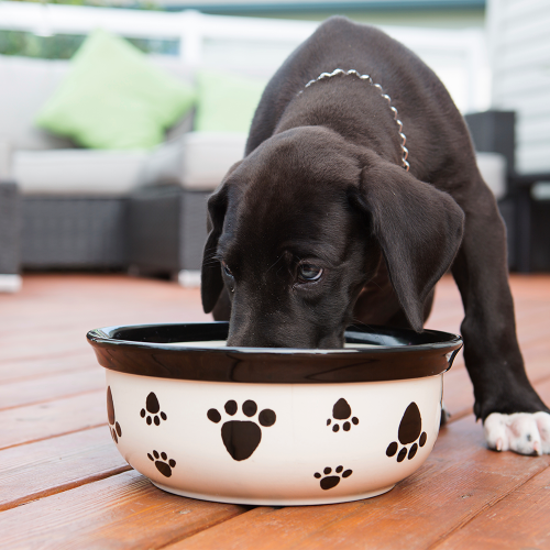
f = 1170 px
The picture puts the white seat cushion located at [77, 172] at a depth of 3.62 m.
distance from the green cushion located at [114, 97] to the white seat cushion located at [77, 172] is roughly 0.41 m
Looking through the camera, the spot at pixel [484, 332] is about 1.36 m away.
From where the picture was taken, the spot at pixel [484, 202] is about 1.41 m away.
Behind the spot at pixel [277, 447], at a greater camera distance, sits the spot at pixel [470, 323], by 0.35 m.
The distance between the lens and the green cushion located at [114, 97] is 3.92 m.
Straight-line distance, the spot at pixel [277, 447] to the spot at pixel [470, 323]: 0.42 m.
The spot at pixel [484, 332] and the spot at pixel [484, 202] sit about 0.16 m from each other.
